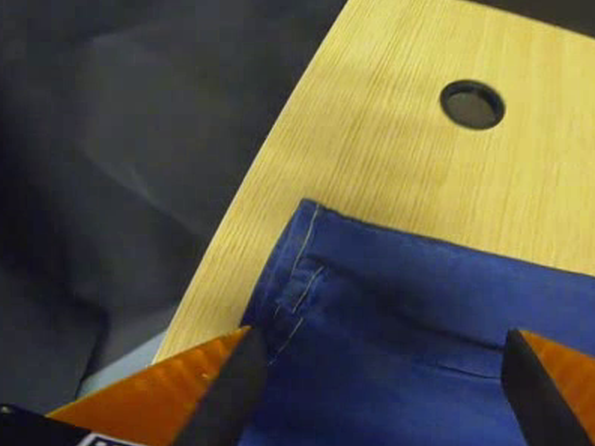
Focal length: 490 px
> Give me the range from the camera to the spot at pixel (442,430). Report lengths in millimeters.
278 mm
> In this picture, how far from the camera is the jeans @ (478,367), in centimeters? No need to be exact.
30 cm
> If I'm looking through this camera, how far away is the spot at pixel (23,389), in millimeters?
764 mm
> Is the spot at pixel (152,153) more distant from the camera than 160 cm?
no
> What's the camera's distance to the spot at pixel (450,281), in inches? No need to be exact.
13 in
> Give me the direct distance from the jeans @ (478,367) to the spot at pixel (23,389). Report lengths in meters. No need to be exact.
0.84 m
